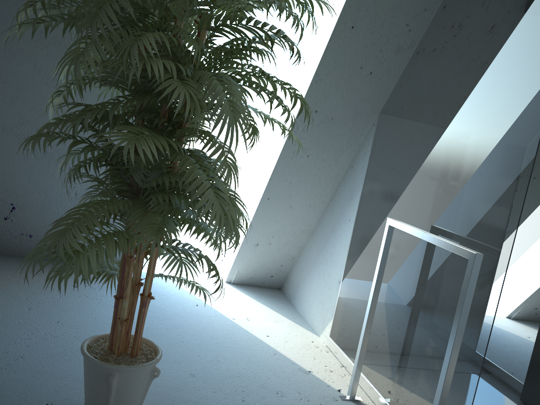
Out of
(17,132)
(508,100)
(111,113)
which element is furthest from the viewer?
(17,132)

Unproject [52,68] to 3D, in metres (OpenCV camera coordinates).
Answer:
(-1.06, -0.66, 2.50)

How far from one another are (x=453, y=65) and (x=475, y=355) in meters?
1.21

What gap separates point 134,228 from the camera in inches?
62.1

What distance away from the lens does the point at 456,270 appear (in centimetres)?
200

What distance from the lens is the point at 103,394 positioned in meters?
1.75

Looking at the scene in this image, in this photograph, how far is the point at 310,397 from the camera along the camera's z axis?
234cm

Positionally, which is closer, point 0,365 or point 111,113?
point 111,113

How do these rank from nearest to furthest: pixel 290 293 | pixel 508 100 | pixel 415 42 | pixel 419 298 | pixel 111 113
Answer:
1. pixel 111 113
2. pixel 508 100
3. pixel 419 298
4. pixel 415 42
5. pixel 290 293

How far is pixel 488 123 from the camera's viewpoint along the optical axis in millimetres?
1957

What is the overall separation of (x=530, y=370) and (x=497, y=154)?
4.91ft

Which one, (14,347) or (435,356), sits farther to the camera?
(14,347)

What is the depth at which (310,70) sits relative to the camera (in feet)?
8.90

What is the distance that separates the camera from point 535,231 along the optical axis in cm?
297

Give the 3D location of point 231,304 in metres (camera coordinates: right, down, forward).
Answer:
(-0.26, 0.67, 3.39)

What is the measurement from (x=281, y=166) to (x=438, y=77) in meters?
1.08

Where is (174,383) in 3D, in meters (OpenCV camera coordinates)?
(-0.41, 0.77, 2.21)

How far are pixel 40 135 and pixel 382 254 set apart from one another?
1.48 metres

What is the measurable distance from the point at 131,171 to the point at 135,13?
53cm

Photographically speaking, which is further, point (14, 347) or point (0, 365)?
point (14, 347)

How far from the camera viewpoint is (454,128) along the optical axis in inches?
84.9

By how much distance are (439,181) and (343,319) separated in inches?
40.6

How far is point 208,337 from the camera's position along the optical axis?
9.08 ft
